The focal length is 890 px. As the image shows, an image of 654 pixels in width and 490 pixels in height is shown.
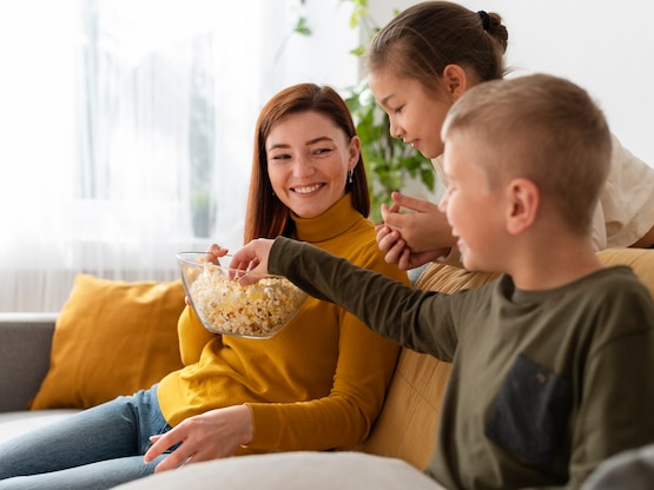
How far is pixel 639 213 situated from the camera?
1.68m

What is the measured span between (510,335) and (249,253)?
1.94ft

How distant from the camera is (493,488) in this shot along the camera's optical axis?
1070mm

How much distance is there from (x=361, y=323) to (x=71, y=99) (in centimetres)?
227

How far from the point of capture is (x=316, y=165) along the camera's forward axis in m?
1.82

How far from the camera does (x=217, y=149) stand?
372 centimetres

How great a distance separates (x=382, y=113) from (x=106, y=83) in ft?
3.70

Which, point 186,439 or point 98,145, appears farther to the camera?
point 98,145

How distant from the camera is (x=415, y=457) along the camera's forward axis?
1513 millimetres

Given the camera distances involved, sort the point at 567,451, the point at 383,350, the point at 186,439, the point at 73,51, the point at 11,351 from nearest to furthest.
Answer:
the point at 567,451, the point at 186,439, the point at 383,350, the point at 11,351, the point at 73,51

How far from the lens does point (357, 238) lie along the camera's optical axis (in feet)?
5.96

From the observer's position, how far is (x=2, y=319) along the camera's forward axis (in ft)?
8.27

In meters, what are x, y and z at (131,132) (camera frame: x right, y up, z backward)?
(-0.79, 0.46, -3.61)

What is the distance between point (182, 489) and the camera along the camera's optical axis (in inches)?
38.4

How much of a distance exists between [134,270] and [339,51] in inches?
49.4

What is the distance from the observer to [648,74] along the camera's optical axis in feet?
7.87

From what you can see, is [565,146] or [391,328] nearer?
[565,146]

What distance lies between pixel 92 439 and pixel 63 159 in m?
1.97

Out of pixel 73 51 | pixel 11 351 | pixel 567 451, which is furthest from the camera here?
pixel 73 51

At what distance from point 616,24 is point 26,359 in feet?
6.28

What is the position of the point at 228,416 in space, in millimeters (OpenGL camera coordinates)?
(-162, -280, -1456)

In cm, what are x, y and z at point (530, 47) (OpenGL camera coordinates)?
(65, 63, -287)

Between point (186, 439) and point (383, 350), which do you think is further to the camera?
point (383, 350)
